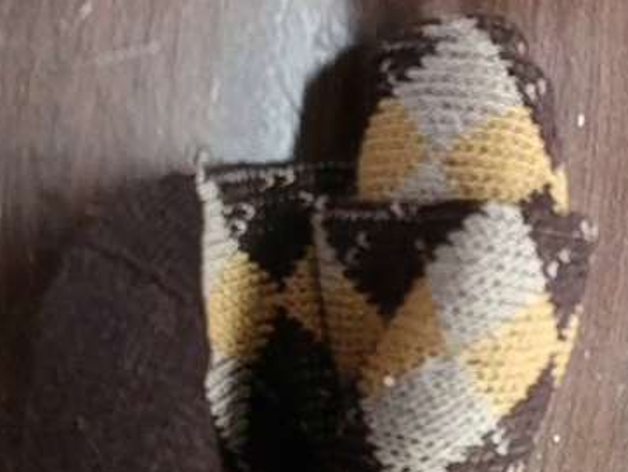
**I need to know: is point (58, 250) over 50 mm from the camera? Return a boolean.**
True

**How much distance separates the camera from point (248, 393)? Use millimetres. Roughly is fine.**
76

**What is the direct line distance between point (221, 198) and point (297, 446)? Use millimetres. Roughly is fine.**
35

